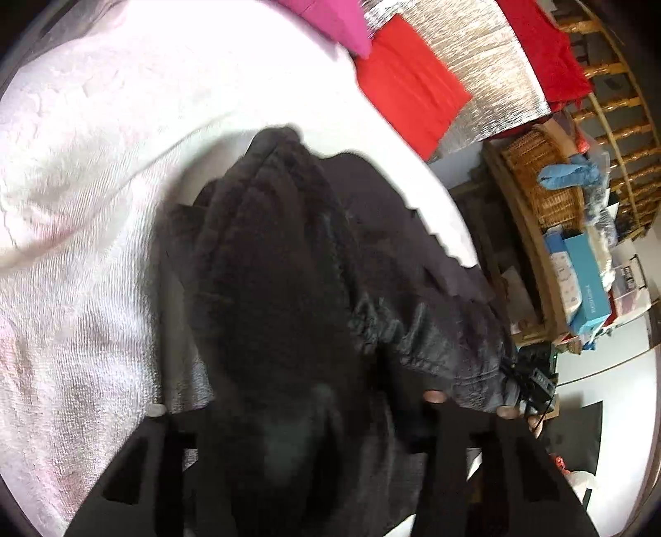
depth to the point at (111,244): 9.9 cm.
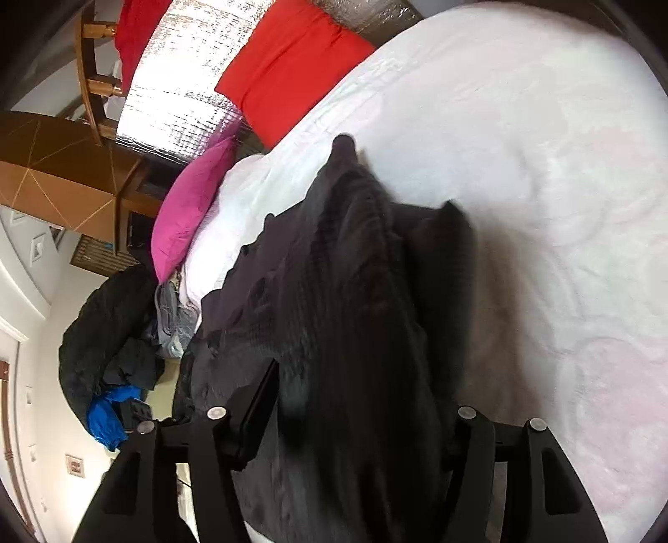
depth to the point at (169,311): 69.9 cm.
